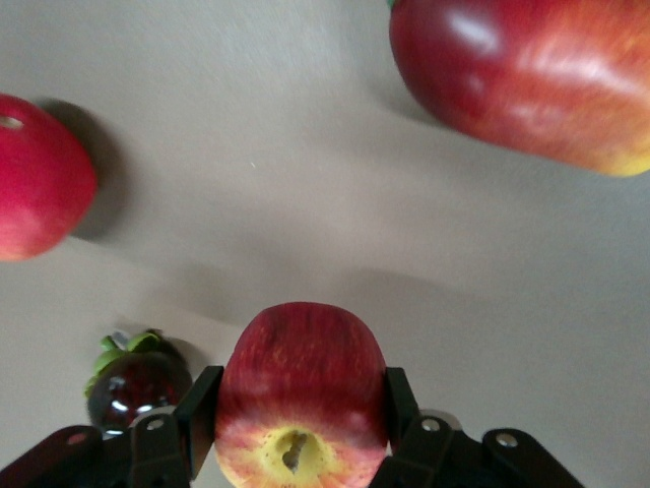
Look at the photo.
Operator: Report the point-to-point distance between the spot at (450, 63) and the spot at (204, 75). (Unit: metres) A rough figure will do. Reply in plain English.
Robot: The distance of the spot at (450, 63) from the spot at (204, 75) is about 0.12 m.
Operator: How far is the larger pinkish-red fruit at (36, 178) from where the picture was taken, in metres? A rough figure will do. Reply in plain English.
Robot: The camera sees the larger pinkish-red fruit at (36, 178) at a depth of 0.17 m.
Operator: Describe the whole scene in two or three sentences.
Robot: Several reddish fruits lie spread out on a plain light grey surface. An apple with a yellow patch around its stem sits between two black gripper fingers at the bottom, with a small, dark, glossy fruit with green leaves to its left. A pinkish-red fruit is cut off by the left edge, and a red and yellow fruit is cut off by the top right corner.
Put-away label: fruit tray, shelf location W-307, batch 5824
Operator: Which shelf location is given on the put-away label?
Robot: The shelf location on the label is W-307.
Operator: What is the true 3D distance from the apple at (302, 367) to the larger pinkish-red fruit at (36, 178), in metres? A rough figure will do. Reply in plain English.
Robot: A straight line from the apple at (302, 367) to the larger pinkish-red fruit at (36, 178) would be 0.15 m long.
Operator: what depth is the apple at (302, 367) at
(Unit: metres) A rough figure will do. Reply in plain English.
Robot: The depth at the apple at (302, 367) is 0.13 m.
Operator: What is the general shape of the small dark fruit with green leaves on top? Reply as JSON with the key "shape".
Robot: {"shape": "round"}
